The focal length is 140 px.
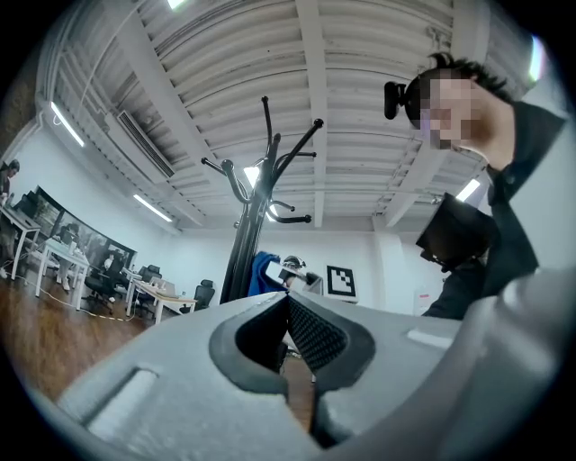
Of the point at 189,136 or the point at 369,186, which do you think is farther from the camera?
the point at 369,186

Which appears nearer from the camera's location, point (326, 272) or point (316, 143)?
point (326, 272)

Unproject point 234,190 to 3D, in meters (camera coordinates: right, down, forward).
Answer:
(-0.103, -0.069, 0.251)

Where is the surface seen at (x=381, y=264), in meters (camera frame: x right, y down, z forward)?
(1.949, 0.799, 2.445)

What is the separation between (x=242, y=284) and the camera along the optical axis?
0.778 ft

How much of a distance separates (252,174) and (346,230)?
7.821 feet

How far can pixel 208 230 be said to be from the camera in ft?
12.013

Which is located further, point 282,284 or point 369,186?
point 369,186

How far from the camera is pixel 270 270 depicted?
0.751ft

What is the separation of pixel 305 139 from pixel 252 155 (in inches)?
78.59

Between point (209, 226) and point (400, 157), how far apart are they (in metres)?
4.686

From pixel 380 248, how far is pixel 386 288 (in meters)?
0.822

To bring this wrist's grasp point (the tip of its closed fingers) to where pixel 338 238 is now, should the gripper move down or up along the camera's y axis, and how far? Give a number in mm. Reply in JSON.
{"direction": "down", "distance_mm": 222}

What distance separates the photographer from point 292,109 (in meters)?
1.324

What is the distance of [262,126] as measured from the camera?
5.060 ft

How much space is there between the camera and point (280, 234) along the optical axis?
3244mm

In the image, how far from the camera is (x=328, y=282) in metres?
0.200

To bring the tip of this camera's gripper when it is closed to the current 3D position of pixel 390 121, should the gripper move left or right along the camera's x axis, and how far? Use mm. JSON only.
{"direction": "right", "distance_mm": 1279}

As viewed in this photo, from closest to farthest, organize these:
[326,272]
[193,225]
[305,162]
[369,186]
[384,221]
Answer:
[326,272] < [305,162] < [369,186] < [384,221] < [193,225]

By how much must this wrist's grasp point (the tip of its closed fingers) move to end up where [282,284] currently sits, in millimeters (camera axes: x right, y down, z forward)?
(-17, 45, 105)

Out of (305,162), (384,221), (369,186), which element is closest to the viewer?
(305,162)

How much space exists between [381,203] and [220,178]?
10.571 ft

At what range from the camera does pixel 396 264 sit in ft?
7.614

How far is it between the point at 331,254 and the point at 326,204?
3.527 ft

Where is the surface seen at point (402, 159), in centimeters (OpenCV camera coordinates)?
(177.9, -102.1, 159.8)

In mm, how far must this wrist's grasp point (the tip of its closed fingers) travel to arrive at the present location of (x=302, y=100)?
1863

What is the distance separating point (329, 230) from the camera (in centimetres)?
303.8
